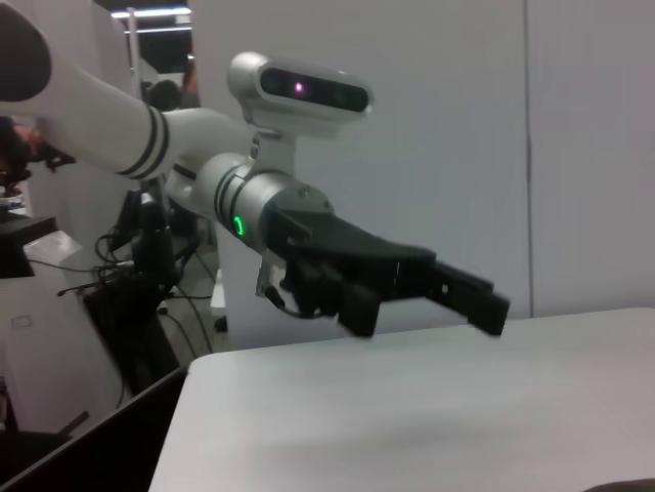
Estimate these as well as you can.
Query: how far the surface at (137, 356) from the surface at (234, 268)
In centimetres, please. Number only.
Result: 121.4
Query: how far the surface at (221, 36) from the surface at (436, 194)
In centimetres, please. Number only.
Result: 31.9
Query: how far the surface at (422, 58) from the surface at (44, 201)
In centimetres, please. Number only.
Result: 200.8
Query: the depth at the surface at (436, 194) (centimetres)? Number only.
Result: 78.4
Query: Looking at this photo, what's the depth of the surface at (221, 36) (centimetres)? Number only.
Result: 71.6
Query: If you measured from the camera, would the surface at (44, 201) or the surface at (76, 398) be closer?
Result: surface at (76, 398)
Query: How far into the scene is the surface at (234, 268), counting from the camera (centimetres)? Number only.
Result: 79.1
